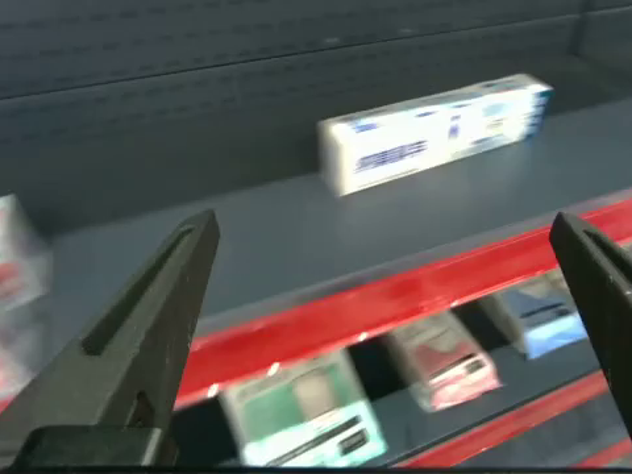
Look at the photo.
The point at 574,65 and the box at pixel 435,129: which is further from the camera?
The point at 574,65, it's more distant.
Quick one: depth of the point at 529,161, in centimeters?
Its depth is about 35.1 centimeters.
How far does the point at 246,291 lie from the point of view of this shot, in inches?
About 10.7 inches.
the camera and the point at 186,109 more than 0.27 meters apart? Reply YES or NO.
YES
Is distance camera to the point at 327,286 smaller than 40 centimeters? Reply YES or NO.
YES
